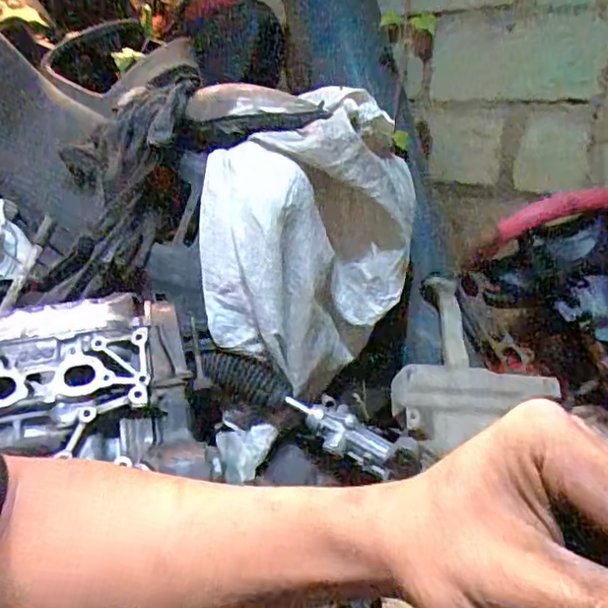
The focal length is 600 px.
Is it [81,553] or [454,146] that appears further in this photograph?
[454,146]

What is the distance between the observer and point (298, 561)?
0.253m

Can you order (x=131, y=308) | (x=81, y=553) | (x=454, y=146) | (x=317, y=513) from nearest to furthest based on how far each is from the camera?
1. (x=317, y=513)
2. (x=81, y=553)
3. (x=131, y=308)
4. (x=454, y=146)

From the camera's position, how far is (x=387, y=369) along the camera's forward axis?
111.3cm

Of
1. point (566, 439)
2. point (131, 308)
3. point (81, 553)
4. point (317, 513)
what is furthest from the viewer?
point (131, 308)

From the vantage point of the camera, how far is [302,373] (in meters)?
1.043

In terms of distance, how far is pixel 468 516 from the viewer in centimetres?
20.5

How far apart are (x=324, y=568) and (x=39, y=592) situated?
15.1 centimetres

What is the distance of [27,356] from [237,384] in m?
0.352

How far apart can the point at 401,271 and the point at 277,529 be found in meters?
0.781

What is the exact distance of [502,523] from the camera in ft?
0.647

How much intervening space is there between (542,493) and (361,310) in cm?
86.7

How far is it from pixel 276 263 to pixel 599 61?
0.638 meters

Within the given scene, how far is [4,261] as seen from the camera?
127.0 centimetres

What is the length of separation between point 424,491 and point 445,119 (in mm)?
1010

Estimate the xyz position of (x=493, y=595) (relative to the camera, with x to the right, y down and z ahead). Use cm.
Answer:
(5.9, 9.1, 19.1)

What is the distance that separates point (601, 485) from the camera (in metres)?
0.183

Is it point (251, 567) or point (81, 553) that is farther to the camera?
point (81, 553)

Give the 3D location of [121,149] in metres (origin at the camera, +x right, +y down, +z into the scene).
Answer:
(-0.381, -0.323, 1.233)

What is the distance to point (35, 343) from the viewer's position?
804 millimetres

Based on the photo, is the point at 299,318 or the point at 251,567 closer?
the point at 251,567

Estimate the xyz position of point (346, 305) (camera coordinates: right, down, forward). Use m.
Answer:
(0.075, 0.003, 1.052)

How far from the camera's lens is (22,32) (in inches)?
58.91
